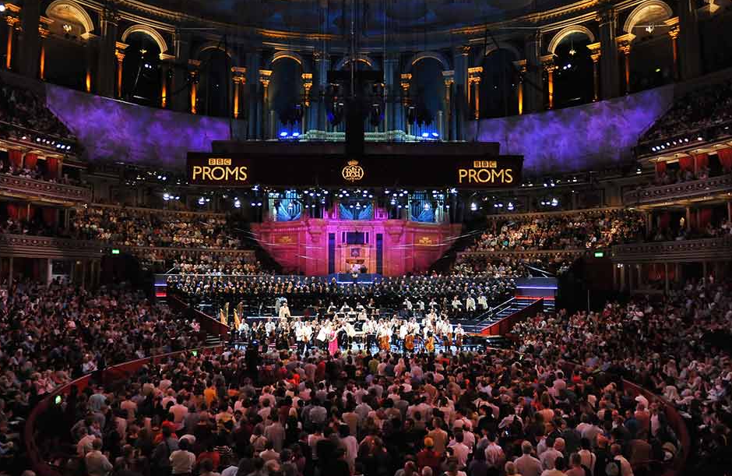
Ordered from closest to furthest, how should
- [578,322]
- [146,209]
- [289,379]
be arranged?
[289,379] < [578,322] < [146,209]

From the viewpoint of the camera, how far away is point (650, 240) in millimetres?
35814

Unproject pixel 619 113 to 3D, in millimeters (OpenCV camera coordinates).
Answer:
(15807, -7794, 43078)

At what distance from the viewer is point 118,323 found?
27.2 meters

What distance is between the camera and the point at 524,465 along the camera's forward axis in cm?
1042

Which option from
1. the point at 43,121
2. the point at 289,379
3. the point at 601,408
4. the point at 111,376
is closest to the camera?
the point at 601,408

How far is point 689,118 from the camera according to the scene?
122 feet

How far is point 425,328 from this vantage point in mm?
29855

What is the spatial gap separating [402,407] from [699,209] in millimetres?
29376

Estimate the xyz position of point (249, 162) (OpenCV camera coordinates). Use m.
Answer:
(-5.27, -3.42, 30.75)

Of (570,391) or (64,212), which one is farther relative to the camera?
(64,212)

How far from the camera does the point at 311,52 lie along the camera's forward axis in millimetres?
49964

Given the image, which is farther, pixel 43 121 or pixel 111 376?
pixel 43 121

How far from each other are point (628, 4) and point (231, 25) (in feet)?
86.3

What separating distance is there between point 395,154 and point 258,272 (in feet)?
46.2

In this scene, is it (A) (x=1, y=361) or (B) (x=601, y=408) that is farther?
(A) (x=1, y=361)

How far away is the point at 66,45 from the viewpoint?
43.9 meters

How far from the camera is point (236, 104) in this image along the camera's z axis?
1912 inches

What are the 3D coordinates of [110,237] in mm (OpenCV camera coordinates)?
(-14938, -47, 39675)

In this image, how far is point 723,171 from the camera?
33.4 metres

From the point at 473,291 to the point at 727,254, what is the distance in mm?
11950

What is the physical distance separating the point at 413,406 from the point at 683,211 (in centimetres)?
3015

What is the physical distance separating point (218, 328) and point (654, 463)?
22.6 m
